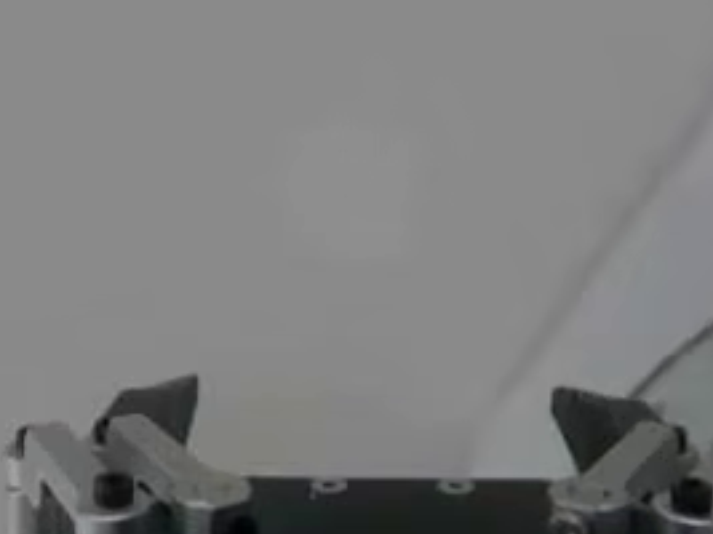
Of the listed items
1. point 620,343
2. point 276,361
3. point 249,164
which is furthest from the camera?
point 276,361

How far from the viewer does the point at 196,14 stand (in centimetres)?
58.3

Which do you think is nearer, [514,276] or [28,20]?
[28,20]

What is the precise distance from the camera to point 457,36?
582 millimetres

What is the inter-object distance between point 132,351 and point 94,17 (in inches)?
10.07

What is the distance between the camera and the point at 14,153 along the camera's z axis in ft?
2.056

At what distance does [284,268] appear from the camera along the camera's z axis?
0.654 m

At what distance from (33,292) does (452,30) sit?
37.0 centimetres

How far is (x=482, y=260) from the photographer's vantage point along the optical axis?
2.117ft

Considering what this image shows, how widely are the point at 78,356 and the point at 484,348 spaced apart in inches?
12.36

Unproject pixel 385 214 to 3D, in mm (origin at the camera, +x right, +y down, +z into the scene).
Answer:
(20, -38, 634)

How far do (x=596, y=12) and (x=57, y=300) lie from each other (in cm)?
44.5

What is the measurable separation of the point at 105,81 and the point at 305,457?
1.089 feet

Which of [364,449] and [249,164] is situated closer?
[249,164]

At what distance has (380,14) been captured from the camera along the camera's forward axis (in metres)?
0.578

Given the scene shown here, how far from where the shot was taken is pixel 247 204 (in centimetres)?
63.6

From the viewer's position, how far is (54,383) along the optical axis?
2.292ft

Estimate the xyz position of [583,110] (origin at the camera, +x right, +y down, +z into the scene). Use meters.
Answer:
(0.155, -0.107, 0.599)

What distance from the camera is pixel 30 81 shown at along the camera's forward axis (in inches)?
23.85

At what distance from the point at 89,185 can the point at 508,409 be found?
0.358 m

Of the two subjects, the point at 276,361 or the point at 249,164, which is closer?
the point at 249,164

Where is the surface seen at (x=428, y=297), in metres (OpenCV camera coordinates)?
(0.052, 0.022, 0.659)

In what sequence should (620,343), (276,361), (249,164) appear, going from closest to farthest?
1. (620,343)
2. (249,164)
3. (276,361)
